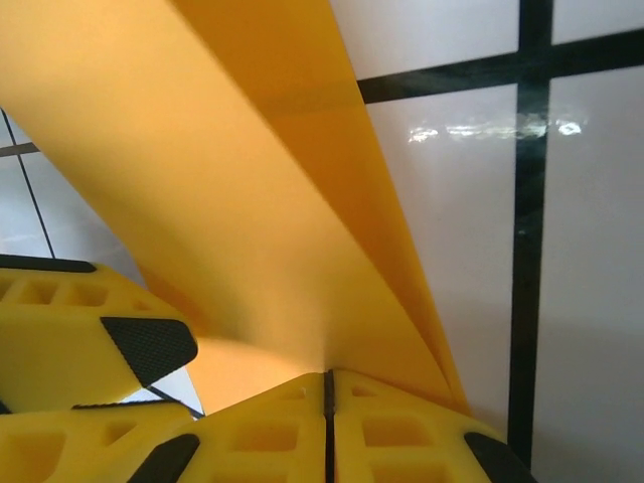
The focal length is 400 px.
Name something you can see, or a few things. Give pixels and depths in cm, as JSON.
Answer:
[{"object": "paper", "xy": [202, 192], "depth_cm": 8.8}]

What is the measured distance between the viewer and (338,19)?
0.065m

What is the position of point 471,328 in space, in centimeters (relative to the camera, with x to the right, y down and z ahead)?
(2.6, 1.4, 6.8)

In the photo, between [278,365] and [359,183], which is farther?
[278,365]

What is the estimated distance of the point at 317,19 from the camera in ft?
0.210

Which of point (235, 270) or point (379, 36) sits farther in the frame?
point (235, 270)

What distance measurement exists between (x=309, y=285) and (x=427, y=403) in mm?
32

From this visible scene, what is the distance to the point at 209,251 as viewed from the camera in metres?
0.100

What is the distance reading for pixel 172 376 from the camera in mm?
148

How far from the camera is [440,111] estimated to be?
0.060 m

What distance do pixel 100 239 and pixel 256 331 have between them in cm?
8.4

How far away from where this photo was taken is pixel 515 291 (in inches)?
2.44

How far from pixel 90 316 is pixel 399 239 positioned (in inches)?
3.28

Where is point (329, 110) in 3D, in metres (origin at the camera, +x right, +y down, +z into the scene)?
(0.001, -0.023, 0.067)

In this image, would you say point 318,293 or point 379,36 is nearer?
point 379,36

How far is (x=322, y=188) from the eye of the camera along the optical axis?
7.2 cm

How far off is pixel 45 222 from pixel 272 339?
0.140 meters

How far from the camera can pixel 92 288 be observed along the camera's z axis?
0.378 ft
